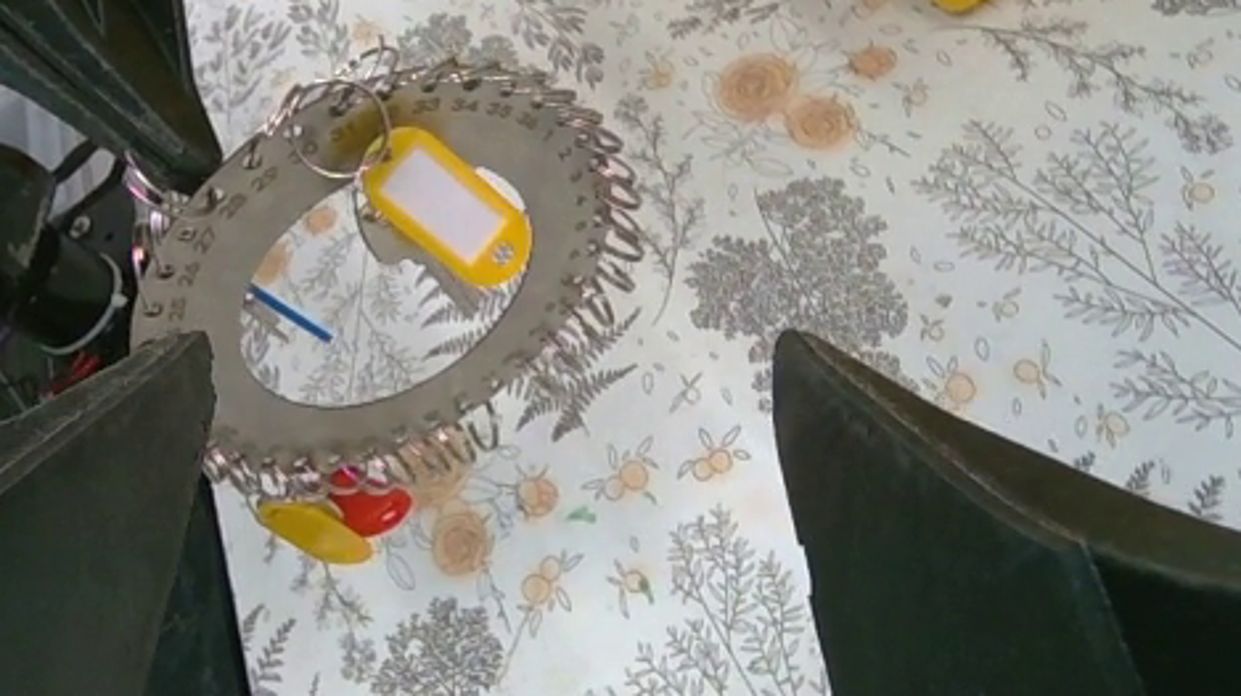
width of the yellow-tagged key at (424, 189) in scene	2.2 cm
the yellow-tagged key at (424, 189) distance from viewpoint	22.7 cm
approx. length of the yellow-tagged key at (424, 189)	3.8 cm
